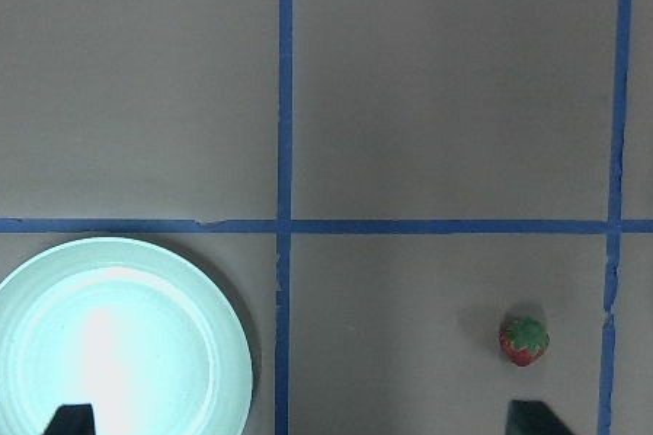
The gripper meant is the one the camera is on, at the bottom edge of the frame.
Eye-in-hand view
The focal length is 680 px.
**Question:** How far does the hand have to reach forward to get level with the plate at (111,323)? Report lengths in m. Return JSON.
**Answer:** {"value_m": 0.312}

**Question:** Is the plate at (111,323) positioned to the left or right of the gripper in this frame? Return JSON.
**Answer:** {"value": "left"}

